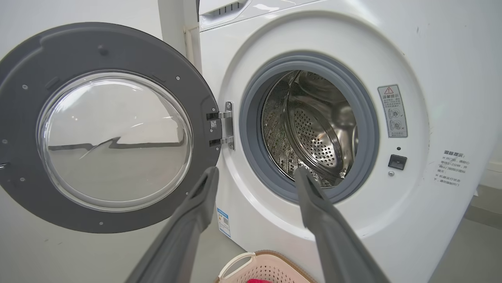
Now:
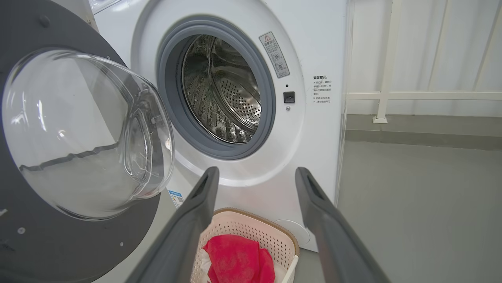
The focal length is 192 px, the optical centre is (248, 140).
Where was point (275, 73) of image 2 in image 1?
[387, 131]
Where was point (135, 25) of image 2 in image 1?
[237, 49]
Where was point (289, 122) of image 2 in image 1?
[387, 189]
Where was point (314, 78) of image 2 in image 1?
[445, 152]
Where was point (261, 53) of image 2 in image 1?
[374, 105]
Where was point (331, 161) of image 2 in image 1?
[434, 253]
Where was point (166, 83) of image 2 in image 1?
[249, 108]
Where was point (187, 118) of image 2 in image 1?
[258, 145]
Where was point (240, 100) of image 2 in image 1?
[311, 134]
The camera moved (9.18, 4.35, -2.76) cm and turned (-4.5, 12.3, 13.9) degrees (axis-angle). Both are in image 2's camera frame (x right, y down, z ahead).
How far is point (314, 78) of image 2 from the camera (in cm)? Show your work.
In image 1: (445, 152)
Lens distortion: too large to triangulate
Estimated depth ≈ 32.7 cm
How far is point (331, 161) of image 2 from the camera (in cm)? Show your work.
In image 1: (434, 253)
Lens distortion: too large to triangulate
Estimated depth ≈ 38.2 cm
